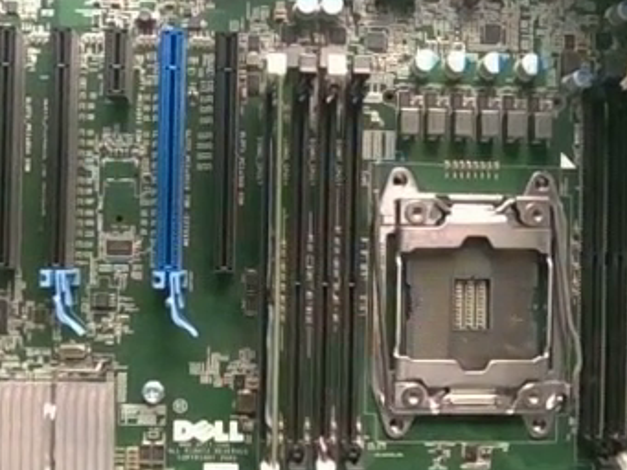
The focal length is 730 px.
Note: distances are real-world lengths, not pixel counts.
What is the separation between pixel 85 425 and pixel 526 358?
0.171 meters

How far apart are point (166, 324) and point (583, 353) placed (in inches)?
6.40

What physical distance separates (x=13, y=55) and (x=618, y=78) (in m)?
0.227

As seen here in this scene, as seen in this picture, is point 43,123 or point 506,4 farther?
point 506,4

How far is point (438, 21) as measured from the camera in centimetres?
29.0

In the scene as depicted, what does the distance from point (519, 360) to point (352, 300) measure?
6.9 centimetres

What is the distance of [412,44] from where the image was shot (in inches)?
11.37

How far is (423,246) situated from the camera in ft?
0.918

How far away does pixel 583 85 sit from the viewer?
28.9 centimetres

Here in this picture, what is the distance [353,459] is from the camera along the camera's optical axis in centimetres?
26.7

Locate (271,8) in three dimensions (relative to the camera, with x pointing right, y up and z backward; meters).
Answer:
(-0.017, 0.088, -0.283)

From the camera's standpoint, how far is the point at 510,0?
29.4 centimetres

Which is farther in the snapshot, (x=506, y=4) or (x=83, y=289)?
(x=506, y=4)

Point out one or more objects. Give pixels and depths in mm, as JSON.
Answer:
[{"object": "empty processor socket", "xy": [469, 287], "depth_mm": 286}, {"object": "ram", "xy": [276, 276], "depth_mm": 273}]

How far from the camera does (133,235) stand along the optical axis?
274 mm

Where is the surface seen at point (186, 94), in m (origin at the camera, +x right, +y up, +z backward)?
(-0.049, 0.054, -0.278)

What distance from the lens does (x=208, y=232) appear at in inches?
10.91

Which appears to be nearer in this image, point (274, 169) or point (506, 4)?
point (274, 169)
